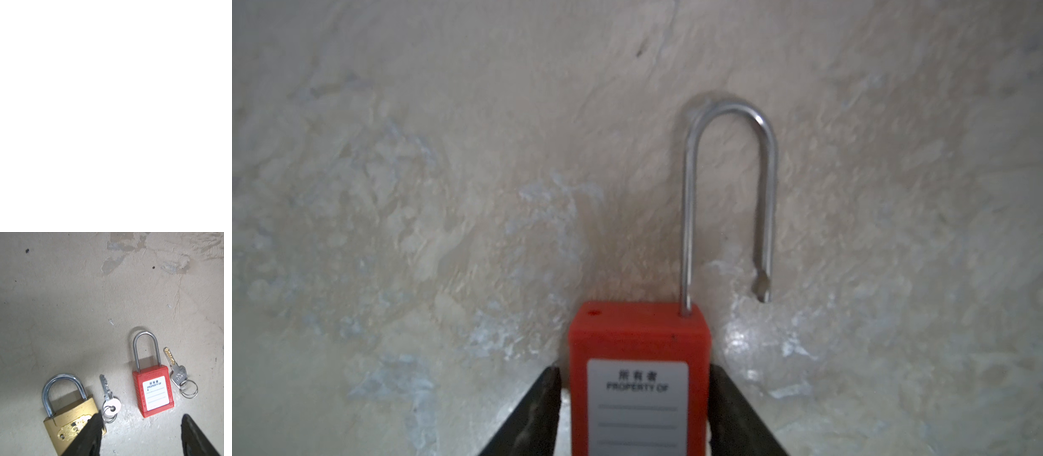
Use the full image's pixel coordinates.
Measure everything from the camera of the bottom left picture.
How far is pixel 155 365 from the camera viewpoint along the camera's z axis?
0.574ft

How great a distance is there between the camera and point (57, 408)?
170 millimetres

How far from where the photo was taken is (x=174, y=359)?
0.181 metres

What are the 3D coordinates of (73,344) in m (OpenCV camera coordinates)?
(-0.039, 0.000, 0.171)

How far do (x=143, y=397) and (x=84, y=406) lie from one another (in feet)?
0.198

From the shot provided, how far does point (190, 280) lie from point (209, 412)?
17.5 centimetres

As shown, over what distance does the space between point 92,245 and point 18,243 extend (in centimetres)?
7.1

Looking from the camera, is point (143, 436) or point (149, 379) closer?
point (149, 379)

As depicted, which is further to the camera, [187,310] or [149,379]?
[187,310]

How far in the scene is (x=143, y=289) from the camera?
0.176 meters

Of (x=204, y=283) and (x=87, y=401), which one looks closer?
(x=87, y=401)

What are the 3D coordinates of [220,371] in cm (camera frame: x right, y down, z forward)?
(15.7, 3.8, 18.6)

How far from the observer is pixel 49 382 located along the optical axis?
158 mm

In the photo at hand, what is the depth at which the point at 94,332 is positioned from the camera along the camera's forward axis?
0.172 m

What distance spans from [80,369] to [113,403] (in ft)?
0.170

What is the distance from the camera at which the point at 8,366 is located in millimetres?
166

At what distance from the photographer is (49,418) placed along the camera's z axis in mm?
156
